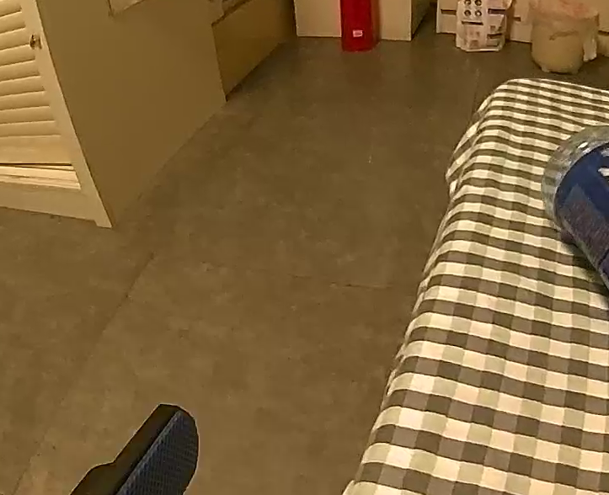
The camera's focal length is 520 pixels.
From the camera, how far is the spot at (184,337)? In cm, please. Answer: 92.5
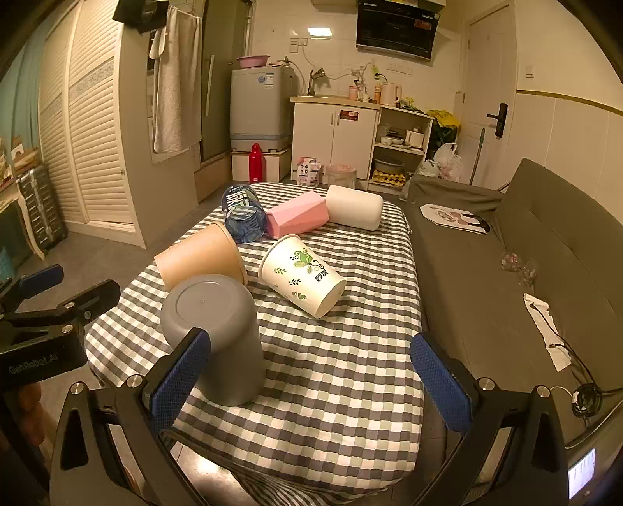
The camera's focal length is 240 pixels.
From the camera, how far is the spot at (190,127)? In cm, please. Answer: 126.1
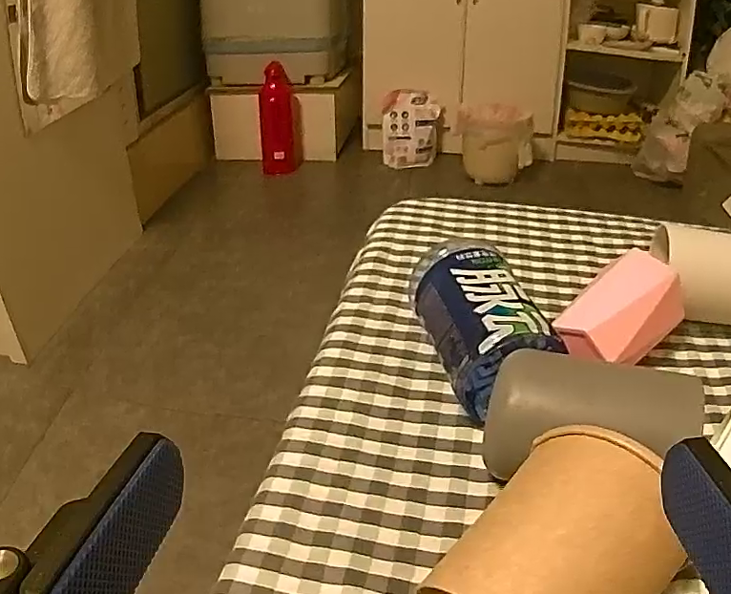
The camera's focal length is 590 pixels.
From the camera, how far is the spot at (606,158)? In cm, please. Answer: 201.5
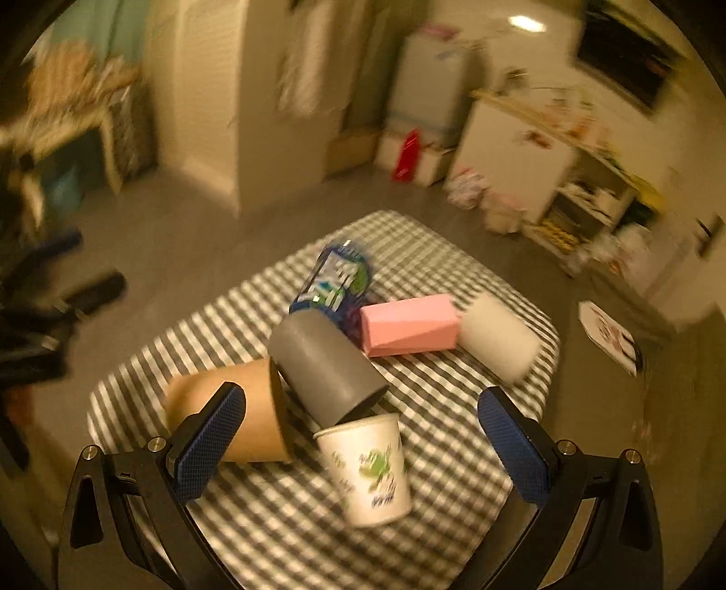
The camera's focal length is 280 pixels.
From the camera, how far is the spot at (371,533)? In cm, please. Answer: 18.2
